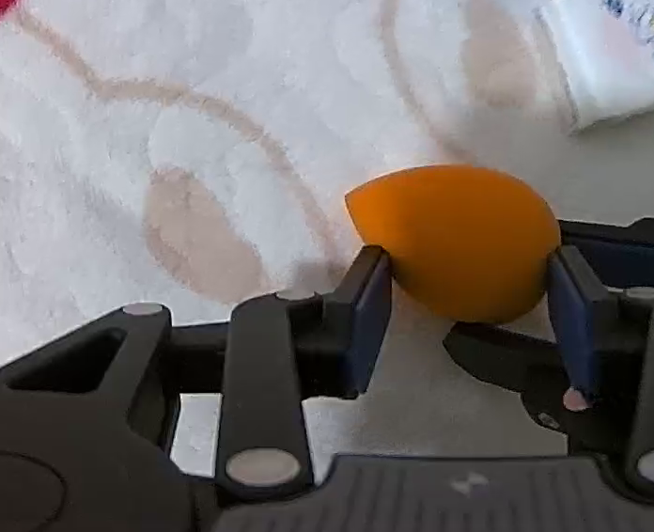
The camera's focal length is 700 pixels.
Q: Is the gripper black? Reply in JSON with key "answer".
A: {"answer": "yes"}
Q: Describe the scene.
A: A black gripper with dark blue pads holds a smooth orange object above a pale fabric surface. The fabric has a beige pattern of curving lines and rounded patches. Part of a white item shows in the upper right corner, and a bit of red in the upper left.
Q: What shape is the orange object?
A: It is shaped like a teardrop, rounded at one end and pointed at the other.
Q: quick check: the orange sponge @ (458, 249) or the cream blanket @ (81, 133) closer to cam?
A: orange sponge
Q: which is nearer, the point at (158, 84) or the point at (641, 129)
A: point at (158, 84)
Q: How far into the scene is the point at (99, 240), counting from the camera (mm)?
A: 176
